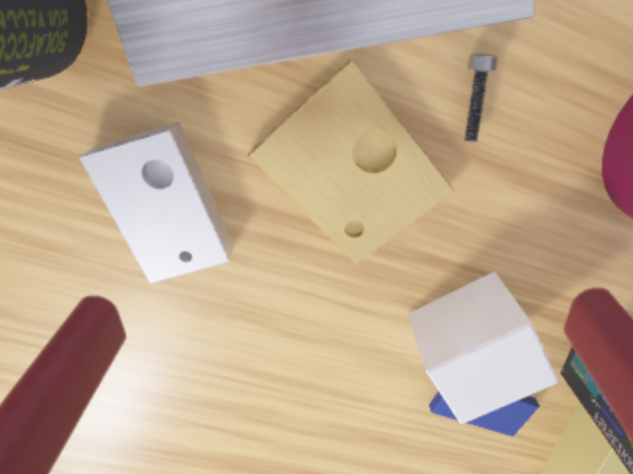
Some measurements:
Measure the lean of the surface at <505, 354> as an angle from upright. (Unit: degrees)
Approx. 90 deg.
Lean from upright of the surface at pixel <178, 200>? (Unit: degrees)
Approx. 90 deg.
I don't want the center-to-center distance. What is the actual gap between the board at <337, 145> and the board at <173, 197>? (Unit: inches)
Approx. 1 inch.
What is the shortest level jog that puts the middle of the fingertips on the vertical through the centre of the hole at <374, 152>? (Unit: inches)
Approx. 1 inch.
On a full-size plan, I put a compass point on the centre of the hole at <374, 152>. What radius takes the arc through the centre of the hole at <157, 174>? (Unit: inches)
Approx. 4 inches.
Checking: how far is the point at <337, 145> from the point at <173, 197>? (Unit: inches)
Approx. 3 inches.
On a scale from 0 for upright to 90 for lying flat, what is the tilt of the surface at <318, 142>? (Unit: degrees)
Approx. 90 deg.
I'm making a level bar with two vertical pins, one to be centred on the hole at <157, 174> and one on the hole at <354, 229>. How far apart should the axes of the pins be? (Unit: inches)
Approx. 3 inches.
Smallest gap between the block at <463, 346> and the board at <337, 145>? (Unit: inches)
Approx. 2 inches.
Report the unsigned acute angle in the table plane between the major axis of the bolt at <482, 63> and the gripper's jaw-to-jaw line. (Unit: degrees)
Approx. 88 deg.
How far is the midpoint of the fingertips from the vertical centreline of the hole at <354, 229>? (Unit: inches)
Approx. 1 inch.
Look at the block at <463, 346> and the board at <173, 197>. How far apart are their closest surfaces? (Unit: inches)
Approx. 4 inches.
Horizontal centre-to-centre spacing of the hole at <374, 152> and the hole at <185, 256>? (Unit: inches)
Approx. 4 inches.
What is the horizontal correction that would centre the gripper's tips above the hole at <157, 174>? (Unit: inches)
Approx. 3 inches.
